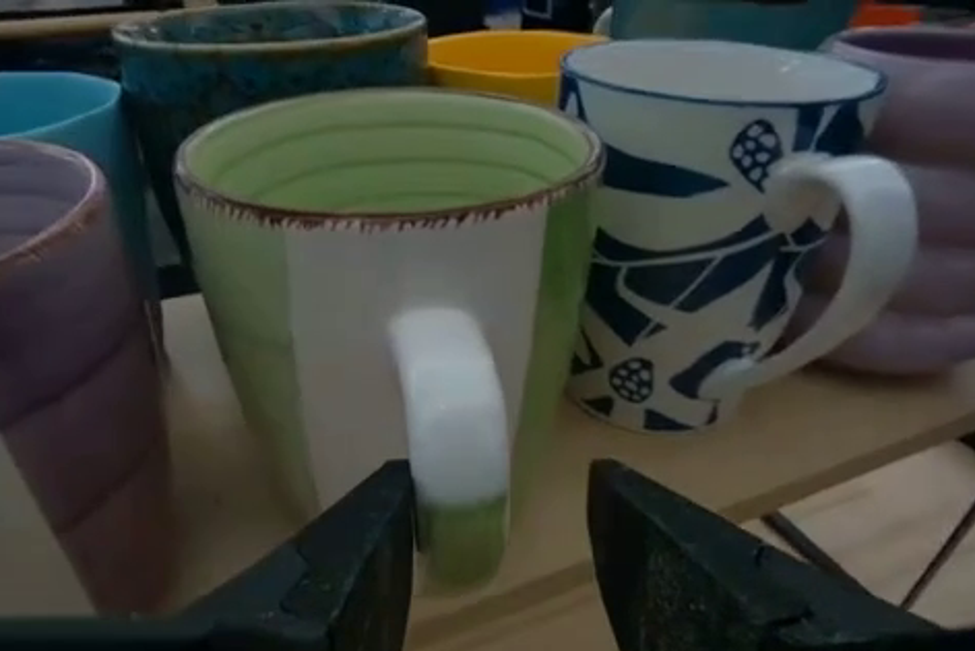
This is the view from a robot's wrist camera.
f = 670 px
how big is the white handle at (436, 339) lengthwise
Roughly is fine. That's around 5 cm.
Tell me which of the green mug at (346, 329) and the blue mug at (52, 106) sits nearer to the lens. Looks like the green mug.
Would you say the white handle at (436, 339) is wider than 3.7 cm? (Y/N) N.
I want to know how far the white handle at (436, 339) is from the camera. Roughly is fine. 11 cm from the camera.
